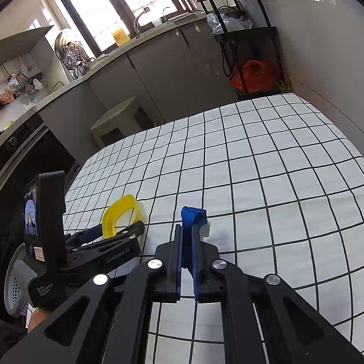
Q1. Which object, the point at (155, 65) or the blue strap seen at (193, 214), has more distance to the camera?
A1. the point at (155, 65)

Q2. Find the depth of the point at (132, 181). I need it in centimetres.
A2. 32.1 cm

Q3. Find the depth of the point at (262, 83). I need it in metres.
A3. 0.558 m

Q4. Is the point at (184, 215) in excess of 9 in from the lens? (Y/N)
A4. N

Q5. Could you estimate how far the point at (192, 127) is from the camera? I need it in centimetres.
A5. 36.4 cm

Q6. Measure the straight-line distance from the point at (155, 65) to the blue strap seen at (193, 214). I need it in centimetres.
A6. 103.5 cm

